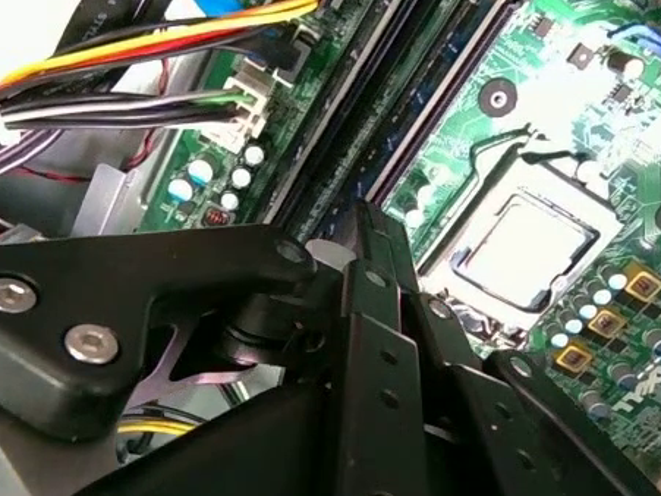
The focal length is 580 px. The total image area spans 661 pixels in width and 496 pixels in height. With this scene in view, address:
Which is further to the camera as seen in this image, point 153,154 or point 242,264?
point 153,154

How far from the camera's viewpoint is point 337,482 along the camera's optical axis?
0.208 feet

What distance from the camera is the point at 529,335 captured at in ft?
0.709

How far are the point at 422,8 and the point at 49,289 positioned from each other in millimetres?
131

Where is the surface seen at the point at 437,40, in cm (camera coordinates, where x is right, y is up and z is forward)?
(3.0, 5.9, 16.8)

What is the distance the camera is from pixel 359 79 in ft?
0.570

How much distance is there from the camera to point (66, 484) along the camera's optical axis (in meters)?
0.064

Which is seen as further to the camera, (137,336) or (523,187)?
(523,187)

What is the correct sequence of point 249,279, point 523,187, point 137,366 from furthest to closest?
point 523,187, point 249,279, point 137,366

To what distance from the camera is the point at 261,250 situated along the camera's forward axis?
0.111 meters

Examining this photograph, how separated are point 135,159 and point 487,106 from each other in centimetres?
11.9

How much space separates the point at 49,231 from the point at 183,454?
0.606ft

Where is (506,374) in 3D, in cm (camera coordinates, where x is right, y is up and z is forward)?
(3.5, -2.5, 11.5)

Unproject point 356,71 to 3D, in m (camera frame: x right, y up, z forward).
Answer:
(0.008, 0.051, 0.171)

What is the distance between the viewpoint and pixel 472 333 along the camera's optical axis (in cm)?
21.8

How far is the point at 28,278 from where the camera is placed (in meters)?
0.076

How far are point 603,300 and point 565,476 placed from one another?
11.9cm

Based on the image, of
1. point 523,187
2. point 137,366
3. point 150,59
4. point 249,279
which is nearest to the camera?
point 137,366

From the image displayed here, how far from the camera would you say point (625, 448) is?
0.245 meters

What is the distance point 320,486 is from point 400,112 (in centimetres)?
13.3

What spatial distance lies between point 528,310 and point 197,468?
0.168 meters

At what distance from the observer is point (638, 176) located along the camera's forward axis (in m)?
0.192

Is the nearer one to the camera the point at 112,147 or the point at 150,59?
the point at 150,59
